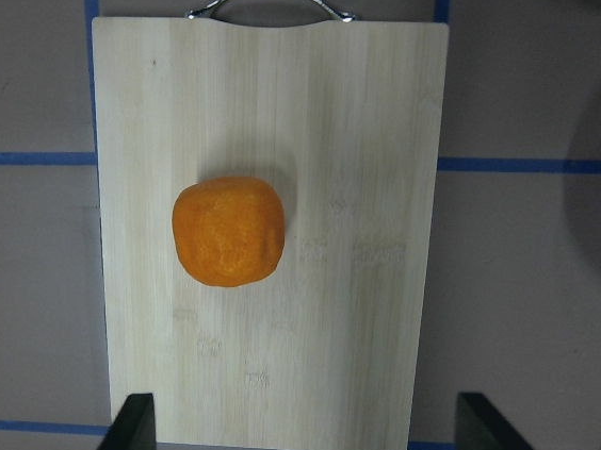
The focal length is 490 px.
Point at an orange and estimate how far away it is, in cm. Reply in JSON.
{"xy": [228, 217], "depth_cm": 30.1}
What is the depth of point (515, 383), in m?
0.398
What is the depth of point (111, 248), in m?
0.381
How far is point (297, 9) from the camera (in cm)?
34.0
